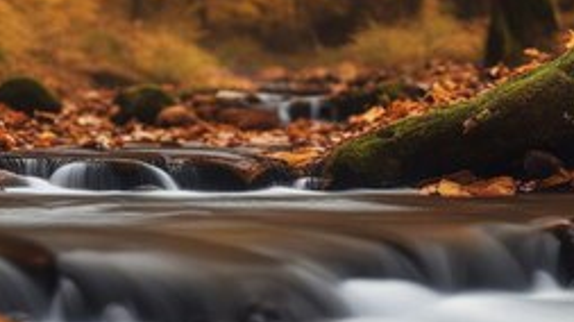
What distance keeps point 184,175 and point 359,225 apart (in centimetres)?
262

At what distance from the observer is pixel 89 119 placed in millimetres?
12047

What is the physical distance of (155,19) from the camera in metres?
30.4

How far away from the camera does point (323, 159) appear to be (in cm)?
711

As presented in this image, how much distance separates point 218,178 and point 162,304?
3824 mm

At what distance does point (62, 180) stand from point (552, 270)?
3.59 m

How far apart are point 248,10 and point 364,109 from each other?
19.2 metres

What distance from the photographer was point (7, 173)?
6.68m

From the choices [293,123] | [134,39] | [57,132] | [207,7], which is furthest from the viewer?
[207,7]

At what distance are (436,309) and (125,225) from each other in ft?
4.81

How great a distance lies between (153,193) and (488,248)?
114 inches

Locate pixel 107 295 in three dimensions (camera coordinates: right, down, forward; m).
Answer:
(-0.56, 0.42, 3.27)

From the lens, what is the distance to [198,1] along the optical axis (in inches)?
1278

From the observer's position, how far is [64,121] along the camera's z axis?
454 inches

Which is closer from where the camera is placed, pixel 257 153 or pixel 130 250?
pixel 130 250

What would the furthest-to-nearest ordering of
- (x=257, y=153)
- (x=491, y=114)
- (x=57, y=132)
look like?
(x=57, y=132) > (x=257, y=153) > (x=491, y=114)

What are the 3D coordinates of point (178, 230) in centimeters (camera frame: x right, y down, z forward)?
(-45, 29, 437)

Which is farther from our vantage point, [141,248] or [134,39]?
[134,39]

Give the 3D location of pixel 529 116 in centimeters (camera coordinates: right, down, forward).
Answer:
(138, -25, 620)

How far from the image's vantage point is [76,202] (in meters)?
5.73

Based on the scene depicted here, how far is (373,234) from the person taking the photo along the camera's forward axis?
438 centimetres

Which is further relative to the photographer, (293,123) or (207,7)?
(207,7)

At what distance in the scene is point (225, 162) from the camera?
24.1 feet
